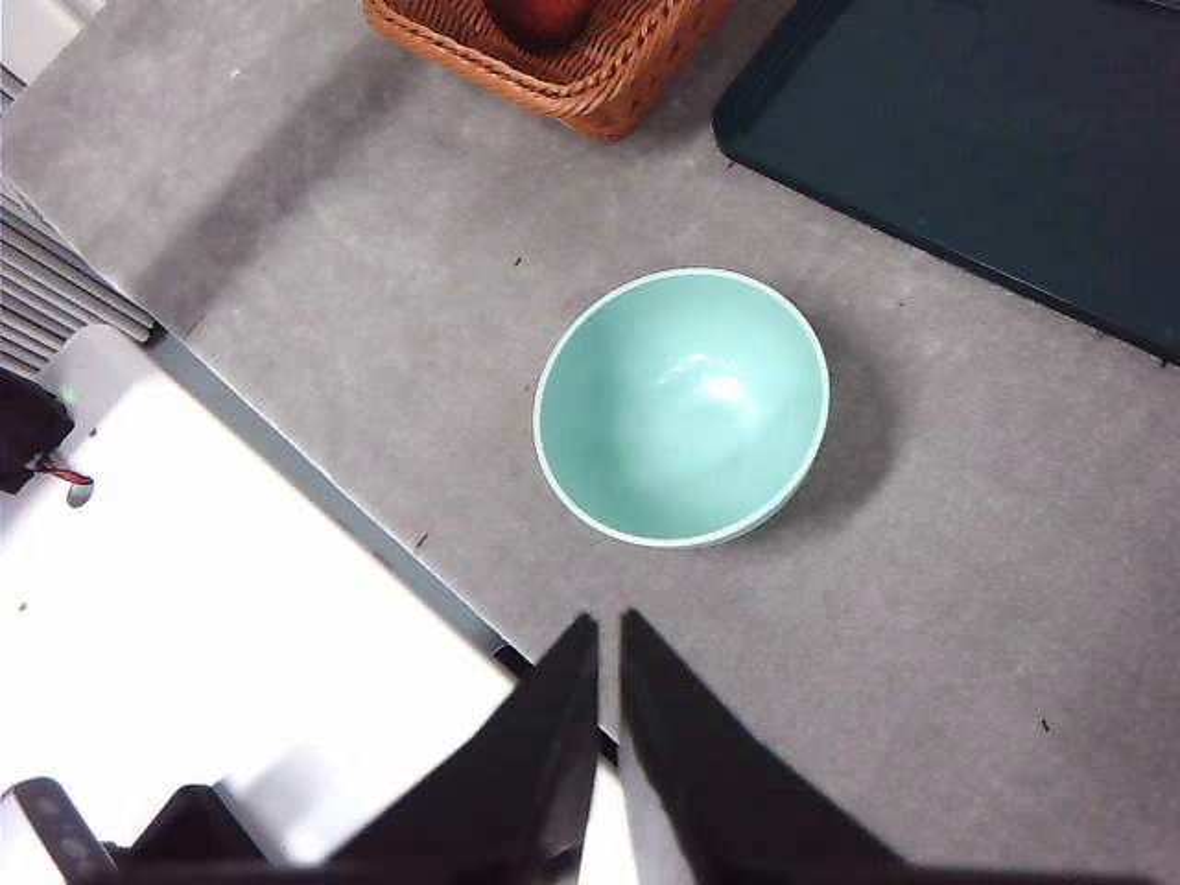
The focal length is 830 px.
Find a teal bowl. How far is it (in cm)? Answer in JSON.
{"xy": [683, 404], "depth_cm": 38.6}
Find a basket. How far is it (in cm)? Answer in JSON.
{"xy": [600, 83], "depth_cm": 39.4}
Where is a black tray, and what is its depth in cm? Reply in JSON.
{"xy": [1002, 133], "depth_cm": 38.2}
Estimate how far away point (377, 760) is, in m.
0.371
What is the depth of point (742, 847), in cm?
6.8
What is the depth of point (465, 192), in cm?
47.7
